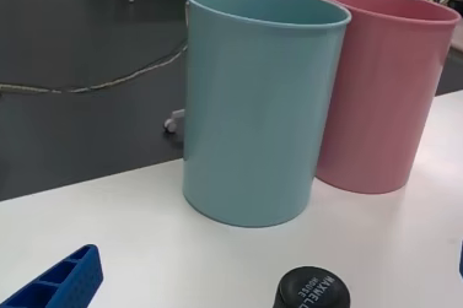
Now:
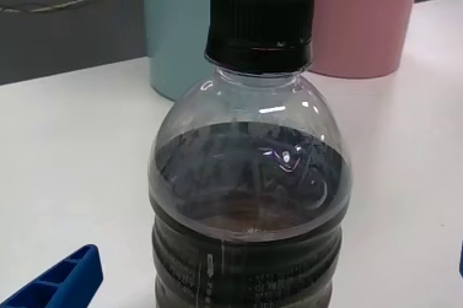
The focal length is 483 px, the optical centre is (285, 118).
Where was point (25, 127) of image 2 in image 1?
[74, 240]
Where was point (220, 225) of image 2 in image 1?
out of view
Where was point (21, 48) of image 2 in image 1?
[43, 80]
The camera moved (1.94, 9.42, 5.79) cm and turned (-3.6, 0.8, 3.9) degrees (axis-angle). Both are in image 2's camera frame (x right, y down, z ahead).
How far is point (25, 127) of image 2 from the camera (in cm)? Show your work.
Match in image 1: (74, 240)
Lens distortion: small
Corrected for the turn = (74, 240) rotated by (3.6, -0.8, -3.9) degrees = (77, 223)
Shift in y = 223 - 127 = 96 px
Pixels from centre = 223 - 118 = 105 px
Depth = (focal length * move down - pixels from centre * move ahead) / shift = (483 * 9.42 - 105 * 5.79) / 96 = (4549.86 - 607.95) / 96 = 3941.91 / 96 = 41.1 cm
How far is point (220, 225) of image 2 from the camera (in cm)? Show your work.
Match in image 1: out of view, so can't triangulate
Estimated depth ≈ 13.9 cm
